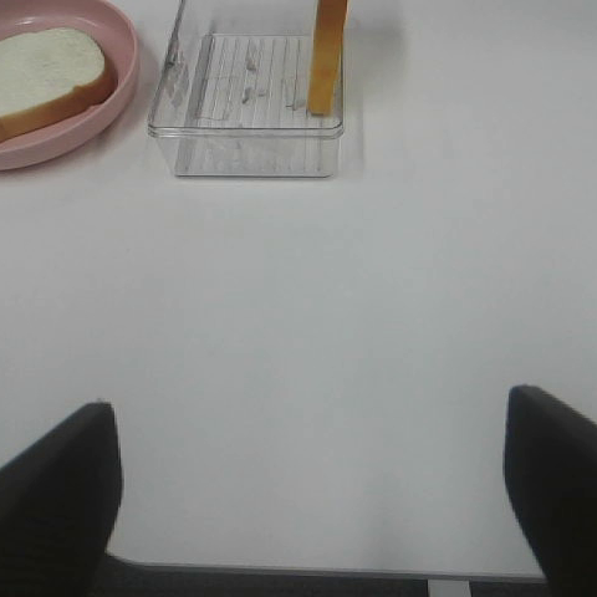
<question>The cheese @ (x=330, y=36) left of the gripper? Yes or no?</question>
<answer>no</answer>
<question>How far in front of the tool tip does the cheese @ (x=330, y=36) sit along the approach axis, ignoring sideways offset?</question>
<answer>13.9 in</answer>
